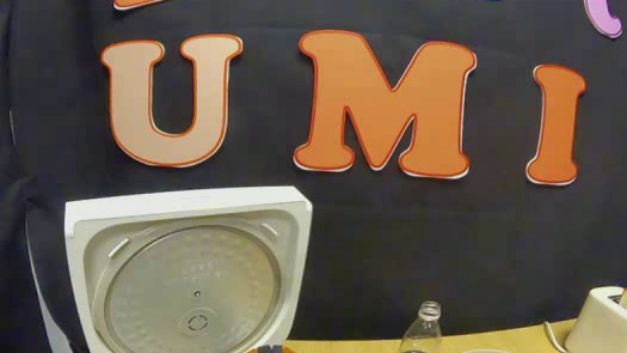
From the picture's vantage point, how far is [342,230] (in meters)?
0.766

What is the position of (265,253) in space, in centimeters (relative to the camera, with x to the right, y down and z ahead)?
(-4.5, 8.3, 35.7)

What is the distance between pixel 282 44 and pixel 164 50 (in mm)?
249

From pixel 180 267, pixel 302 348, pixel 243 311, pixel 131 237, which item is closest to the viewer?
pixel 131 237

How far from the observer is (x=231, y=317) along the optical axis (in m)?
0.367

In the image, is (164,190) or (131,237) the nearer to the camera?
(131,237)

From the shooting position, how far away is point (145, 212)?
27.6 cm

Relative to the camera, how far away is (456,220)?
76.1 centimetres

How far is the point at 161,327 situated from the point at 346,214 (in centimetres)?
49.3

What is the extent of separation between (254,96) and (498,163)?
0.525 m

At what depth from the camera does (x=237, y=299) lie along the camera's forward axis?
1.193 ft

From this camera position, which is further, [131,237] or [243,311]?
[243,311]

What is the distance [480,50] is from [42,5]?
3.368ft

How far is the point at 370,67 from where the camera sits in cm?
71.0

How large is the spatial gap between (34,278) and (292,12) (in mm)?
965

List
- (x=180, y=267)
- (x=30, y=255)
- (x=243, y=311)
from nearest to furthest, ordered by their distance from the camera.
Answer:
(x=180, y=267) < (x=243, y=311) < (x=30, y=255)

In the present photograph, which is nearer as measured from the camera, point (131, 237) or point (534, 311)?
point (131, 237)

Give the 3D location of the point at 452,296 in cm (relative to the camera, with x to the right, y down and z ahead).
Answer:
(32.0, 29.8, 78.6)

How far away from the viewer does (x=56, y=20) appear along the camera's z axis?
2.310ft

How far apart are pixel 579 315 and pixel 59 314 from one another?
128.9cm

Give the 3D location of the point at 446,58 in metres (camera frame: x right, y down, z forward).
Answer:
(0.272, -0.270, 0.707)

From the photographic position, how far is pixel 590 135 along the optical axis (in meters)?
0.731

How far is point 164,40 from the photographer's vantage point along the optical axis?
2.340 ft
